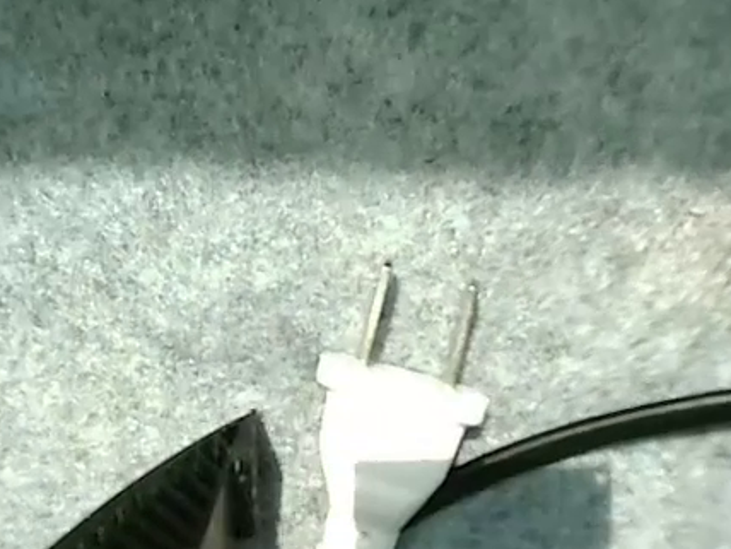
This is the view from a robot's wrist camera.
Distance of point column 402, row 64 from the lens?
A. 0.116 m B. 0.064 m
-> A
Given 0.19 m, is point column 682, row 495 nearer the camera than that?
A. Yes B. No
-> A
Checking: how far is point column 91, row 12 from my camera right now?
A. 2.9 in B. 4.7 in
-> B
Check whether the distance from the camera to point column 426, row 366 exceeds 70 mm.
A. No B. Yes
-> B
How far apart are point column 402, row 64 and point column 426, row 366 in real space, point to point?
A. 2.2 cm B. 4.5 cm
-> B
